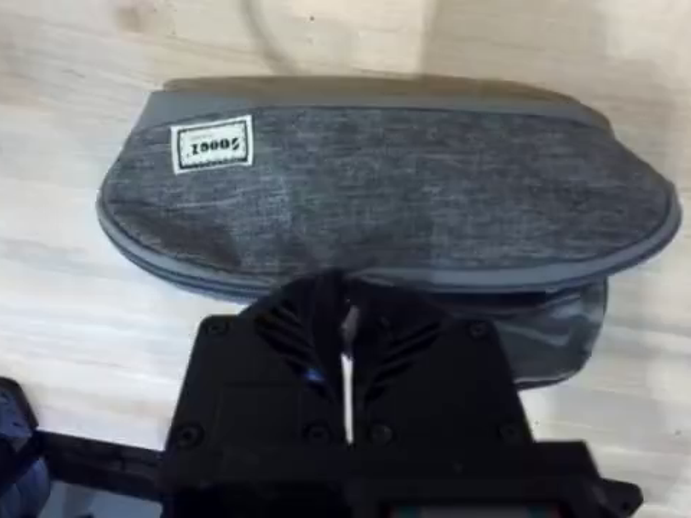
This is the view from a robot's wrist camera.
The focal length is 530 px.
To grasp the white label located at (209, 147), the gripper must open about 0.8 in.
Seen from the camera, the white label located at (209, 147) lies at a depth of 8.7 in.
